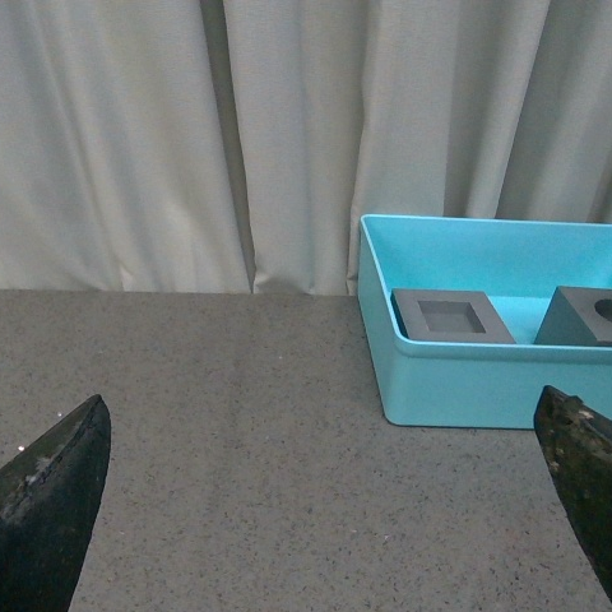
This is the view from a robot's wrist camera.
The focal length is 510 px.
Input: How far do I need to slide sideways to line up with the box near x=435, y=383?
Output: 127 mm to the right
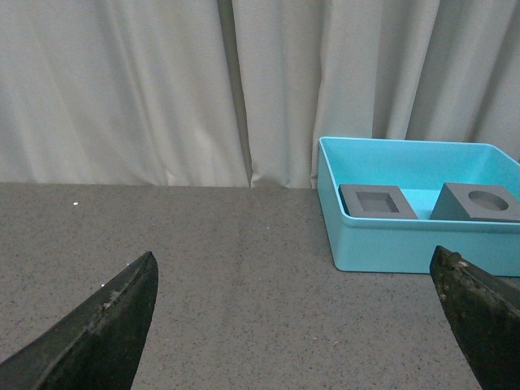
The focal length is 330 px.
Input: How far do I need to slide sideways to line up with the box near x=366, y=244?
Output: 127 mm to the right
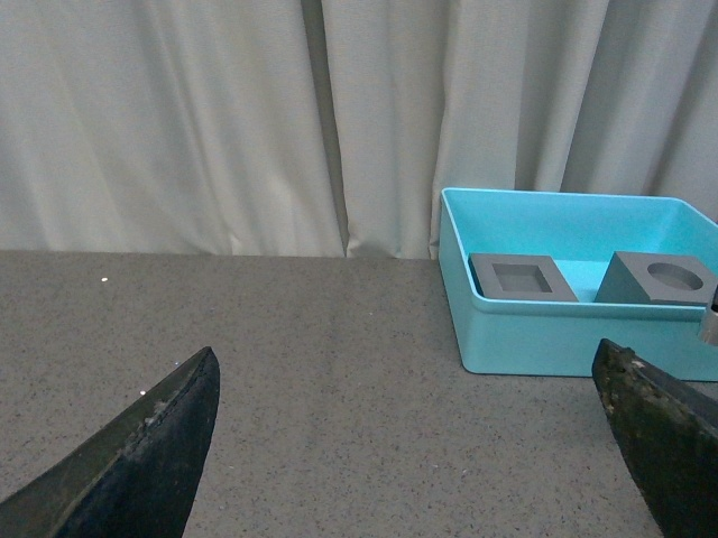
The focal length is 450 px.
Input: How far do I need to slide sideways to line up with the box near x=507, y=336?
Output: 129 mm to the right
